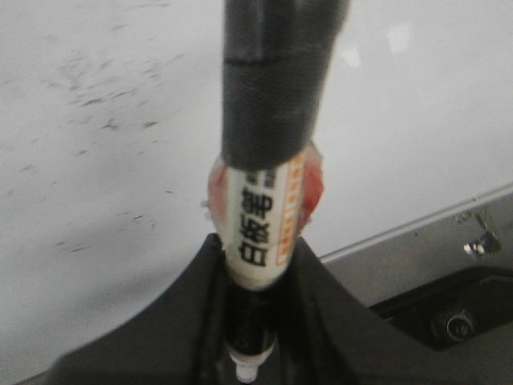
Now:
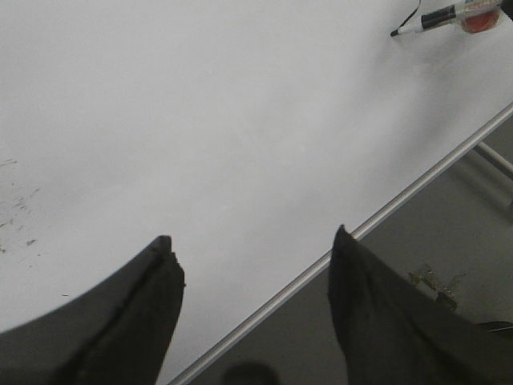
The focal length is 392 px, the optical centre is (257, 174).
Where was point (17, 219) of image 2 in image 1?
[140, 92]
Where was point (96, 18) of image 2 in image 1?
out of view
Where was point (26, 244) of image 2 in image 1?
[144, 126]
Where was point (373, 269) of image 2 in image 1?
on the gripper
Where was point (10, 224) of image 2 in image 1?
[130, 96]
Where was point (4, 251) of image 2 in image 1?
[114, 129]
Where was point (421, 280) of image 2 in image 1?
[475, 218]
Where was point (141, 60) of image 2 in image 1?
out of view
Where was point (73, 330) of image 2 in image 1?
on the gripper
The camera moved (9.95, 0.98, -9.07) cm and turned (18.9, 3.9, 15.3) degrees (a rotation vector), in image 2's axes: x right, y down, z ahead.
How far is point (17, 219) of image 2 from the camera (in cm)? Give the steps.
Match in image 1: (140, 92)
Lens distortion: small
Without the rotation = (140, 92) rotated by (-18.9, -3.9, -15.3) degrees = (110, 259)
Parallax in x = 110 - 17 = 93 px
Pixels from centre = 110 - 257 = -147 px
Depth = (focal length * move right - pixels from centre * move ahead) / parallax = (392 * 9.95 - (-147) * (-9.07)) / 93 = (3900.4 - 1333.29) / 93 = 2567.11 / 93 = 27.6 cm
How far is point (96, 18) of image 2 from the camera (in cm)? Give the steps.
Match in image 1: out of view, so can't triangulate
Depth by eye ≈ 26.3 cm
